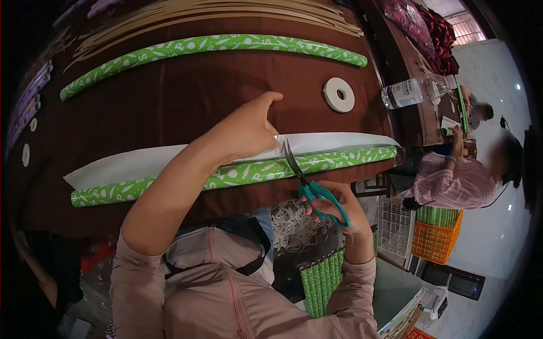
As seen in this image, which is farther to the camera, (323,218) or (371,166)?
(371,166)

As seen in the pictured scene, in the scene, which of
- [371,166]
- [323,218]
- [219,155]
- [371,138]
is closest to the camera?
[219,155]

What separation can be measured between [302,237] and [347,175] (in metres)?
0.950

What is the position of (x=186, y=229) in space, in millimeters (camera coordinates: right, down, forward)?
(-212, 150, 382)

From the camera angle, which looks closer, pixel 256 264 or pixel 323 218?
pixel 323 218

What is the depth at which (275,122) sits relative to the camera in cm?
28.3

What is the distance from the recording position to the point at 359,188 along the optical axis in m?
1.368

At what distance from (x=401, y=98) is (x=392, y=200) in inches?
53.55

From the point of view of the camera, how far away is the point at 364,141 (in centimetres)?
31.1

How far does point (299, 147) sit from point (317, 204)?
0.313 ft

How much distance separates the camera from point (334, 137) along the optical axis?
0.948 ft

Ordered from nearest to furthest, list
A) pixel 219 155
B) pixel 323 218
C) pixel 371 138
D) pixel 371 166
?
pixel 219 155 → pixel 323 218 → pixel 371 138 → pixel 371 166

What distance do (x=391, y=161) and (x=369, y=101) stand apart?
0.548 ft

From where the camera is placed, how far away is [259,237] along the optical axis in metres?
0.419

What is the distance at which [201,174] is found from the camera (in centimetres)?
17.3

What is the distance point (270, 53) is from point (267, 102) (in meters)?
0.144

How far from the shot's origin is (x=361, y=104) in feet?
1.106

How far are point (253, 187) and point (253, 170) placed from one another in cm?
3.6

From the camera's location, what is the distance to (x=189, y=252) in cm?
29.2

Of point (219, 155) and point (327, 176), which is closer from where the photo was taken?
point (219, 155)

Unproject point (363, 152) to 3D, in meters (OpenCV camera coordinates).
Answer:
(0.184, -0.035, 0.309)

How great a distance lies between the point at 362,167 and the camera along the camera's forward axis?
0.345 meters

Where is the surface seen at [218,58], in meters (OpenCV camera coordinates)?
(-0.089, -0.189, 0.239)
